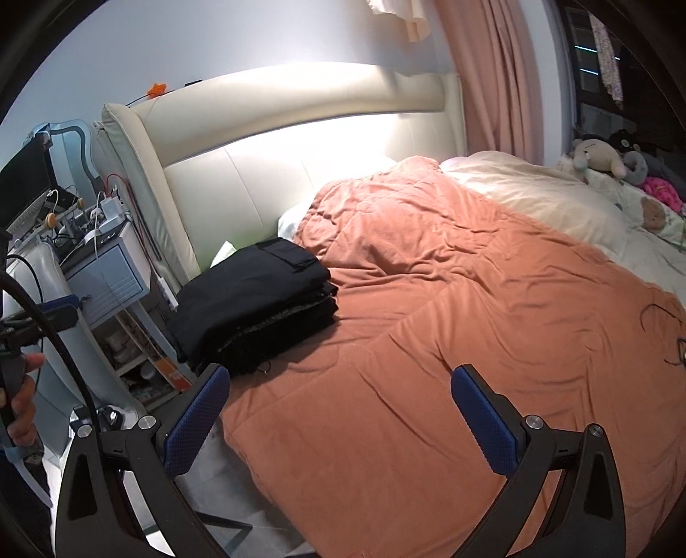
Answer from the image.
(1) From the spot at [501, 332], how far is the spot at [534, 412]? In inches, please. Tell me briefly.
Solution: About 7.3 inches apart.
(2) Of the two, the spot at [154, 111] and the spot at [391, 97], which one is farther back? Tell me briefly.
Solution: My answer is the spot at [391, 97].
(3) How far away does the spot at [534, 412] sit from the point where this was shot? In inches, please. Tell me briefly.
Solution: The camera is 12.6 inches from the spot at [534, 412].
(4) What distance is there between the spot at [154, 111] and the spot at [121, 184]? In inches, please. Tell me briefly.
Solution: Estimated: 10.9 inches.
(5) Report the depth value at the spot at [244, 68]. In inches, please. Tell me briefly.
Solution: Approximately 29.2 inches.
